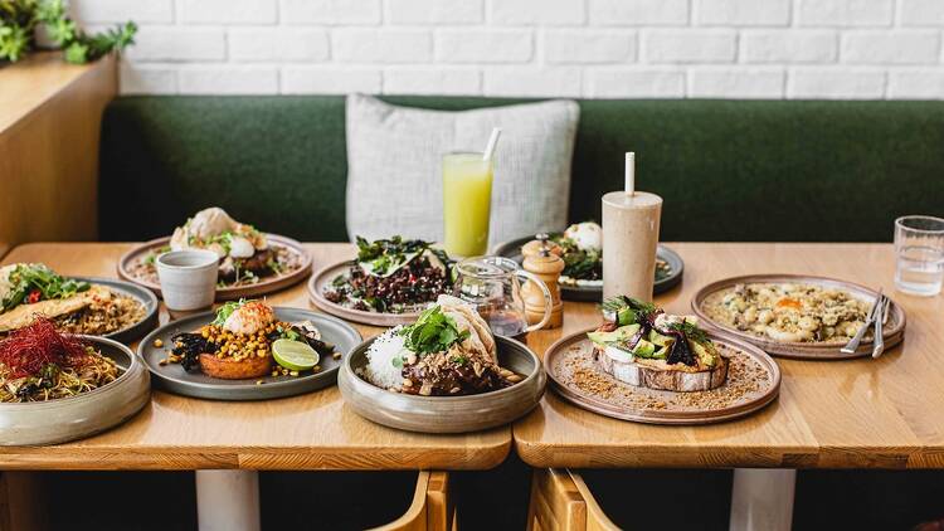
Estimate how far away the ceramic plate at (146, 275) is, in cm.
214.6
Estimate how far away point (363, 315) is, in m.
1.930
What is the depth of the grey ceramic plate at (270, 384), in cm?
167.1
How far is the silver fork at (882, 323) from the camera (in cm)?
180.0
